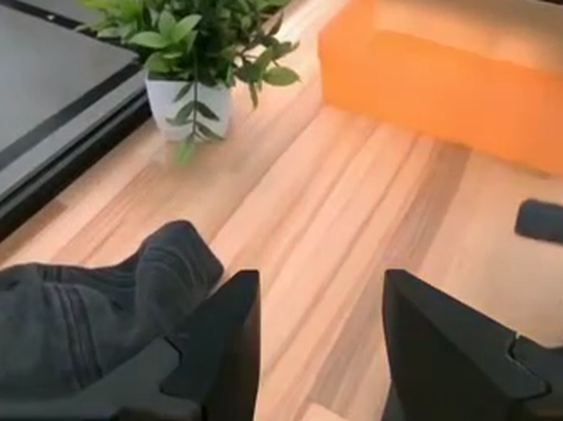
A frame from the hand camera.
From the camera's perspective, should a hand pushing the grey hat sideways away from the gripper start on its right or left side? Right
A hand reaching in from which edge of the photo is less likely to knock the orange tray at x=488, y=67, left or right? Left
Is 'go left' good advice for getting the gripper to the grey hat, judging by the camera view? Yes
